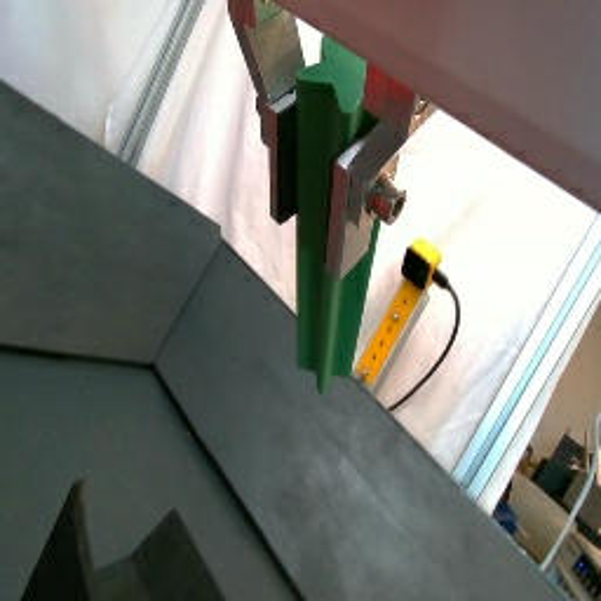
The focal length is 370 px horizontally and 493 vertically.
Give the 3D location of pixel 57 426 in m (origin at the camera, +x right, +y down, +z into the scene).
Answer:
(-0.217, 0.085, 0.335)

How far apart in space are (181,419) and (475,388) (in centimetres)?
41.0

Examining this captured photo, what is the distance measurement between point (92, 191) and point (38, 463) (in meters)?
0.260

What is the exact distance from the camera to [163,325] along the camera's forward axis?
529 millimetres

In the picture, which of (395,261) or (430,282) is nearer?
(430,282)

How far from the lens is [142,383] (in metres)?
0.472

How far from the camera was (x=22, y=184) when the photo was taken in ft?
1.257

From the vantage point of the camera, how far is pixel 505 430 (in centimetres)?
47.0

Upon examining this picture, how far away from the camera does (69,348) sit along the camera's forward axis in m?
0.407

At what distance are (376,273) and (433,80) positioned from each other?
58.8cm

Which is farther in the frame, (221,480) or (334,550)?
(221,480)

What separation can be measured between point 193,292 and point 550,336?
1.670 ft

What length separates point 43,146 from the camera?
0.406 metres

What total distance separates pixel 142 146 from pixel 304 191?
928mm

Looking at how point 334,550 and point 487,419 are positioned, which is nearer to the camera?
point 334,550

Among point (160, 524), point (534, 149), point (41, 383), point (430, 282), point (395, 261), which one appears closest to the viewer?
point (534, 149)

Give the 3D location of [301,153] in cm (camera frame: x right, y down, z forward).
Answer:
(0.3, -3.7, 12.2)

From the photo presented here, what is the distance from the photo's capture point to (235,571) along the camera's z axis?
34.6 centimetres

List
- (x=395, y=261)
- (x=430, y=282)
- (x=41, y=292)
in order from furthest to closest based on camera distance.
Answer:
(x=395, y=261), (x=430, y=282), (x=41, y=292)

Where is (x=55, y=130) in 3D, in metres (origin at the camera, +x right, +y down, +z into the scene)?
(-0.275, -0.150, 0.420)

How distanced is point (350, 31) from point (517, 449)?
21.21 inches

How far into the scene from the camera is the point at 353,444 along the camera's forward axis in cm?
45.6

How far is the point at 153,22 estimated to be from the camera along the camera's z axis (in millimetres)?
914
